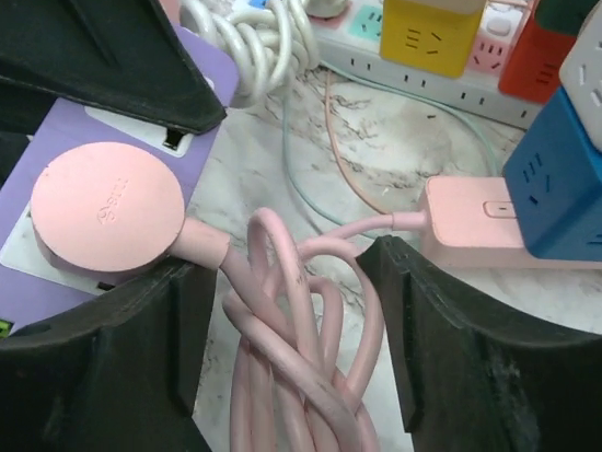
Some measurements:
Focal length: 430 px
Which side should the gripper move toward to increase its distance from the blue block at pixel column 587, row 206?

Left

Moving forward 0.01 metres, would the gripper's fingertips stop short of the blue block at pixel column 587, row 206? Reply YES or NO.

YES

